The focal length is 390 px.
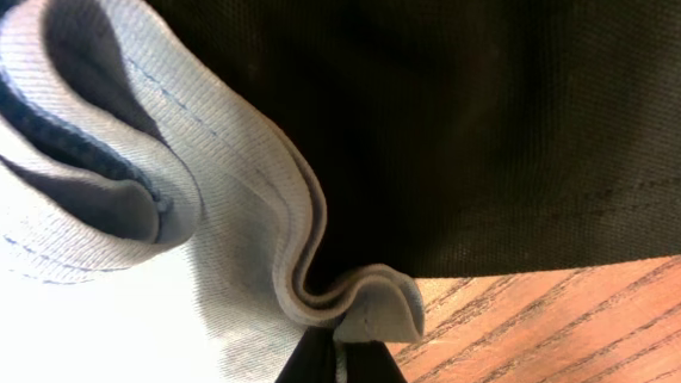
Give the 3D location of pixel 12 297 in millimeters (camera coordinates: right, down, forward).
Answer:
(-78, 25, 91)

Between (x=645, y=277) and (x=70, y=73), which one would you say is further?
(x=645, y=277)

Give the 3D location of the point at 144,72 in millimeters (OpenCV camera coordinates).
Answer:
(-35, -21, 68)

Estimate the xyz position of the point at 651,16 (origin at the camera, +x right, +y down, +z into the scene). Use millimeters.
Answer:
(52, -29, 64)

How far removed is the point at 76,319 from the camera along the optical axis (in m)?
0.09

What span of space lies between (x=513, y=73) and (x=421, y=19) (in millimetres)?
20

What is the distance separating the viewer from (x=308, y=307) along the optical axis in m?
0.08

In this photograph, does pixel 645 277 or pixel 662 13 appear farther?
pixel 645 277

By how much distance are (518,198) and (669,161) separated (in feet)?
0.10

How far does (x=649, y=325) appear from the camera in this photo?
0.09m

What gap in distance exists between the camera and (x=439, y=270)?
0.09m

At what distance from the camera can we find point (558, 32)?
65 mm

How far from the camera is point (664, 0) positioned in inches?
2.47

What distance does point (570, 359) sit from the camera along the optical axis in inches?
3.93

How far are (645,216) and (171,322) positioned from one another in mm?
108

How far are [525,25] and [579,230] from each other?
44 millimetres

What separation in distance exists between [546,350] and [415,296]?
0.04 m

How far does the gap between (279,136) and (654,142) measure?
0.07 m

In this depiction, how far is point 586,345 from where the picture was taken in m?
0.10

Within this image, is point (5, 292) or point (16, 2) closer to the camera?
point (16, 2)

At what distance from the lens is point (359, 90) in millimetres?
72
